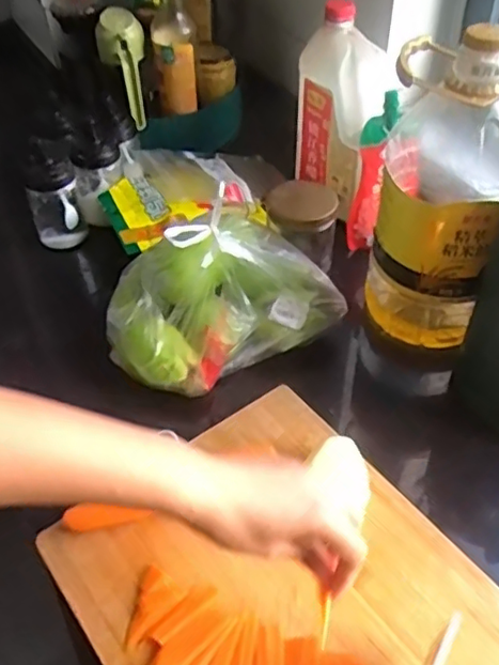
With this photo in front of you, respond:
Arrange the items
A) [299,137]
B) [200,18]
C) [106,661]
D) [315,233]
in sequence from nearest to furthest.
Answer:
[106,661]
[315,233]
[299,137]
[200,18]

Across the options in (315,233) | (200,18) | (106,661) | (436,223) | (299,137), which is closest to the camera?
(106,661)

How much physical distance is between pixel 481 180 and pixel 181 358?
0.325 m

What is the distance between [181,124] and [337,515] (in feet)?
2.219

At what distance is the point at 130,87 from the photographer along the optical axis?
0.867 meters

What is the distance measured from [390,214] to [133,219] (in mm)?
308

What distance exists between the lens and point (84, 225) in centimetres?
84.6

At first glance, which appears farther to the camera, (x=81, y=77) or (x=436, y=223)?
(x=81, y=77)

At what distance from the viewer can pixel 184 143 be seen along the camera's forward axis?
3.093 feet

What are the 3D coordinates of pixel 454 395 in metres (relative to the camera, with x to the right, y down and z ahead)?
(0.223, 0.068, 0.702)

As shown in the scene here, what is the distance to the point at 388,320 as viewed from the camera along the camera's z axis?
734 mm

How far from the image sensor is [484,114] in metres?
0.561

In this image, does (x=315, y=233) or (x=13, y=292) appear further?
(x=13, y=292)

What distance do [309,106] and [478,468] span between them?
1.571ft

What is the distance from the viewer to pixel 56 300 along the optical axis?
3.337 feet

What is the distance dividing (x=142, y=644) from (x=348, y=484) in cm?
20.1

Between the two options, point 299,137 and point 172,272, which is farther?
point 299,137

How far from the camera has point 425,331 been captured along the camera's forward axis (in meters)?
0.720

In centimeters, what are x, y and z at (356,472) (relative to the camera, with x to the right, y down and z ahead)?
(9.2, 11.9, 55.9)

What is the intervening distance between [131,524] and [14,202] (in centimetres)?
50.8

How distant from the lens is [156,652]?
48.5 cm

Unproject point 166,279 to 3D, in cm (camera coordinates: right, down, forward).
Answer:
(-8.3, -5.3, 65.4)

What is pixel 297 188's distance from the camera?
764 millimetres
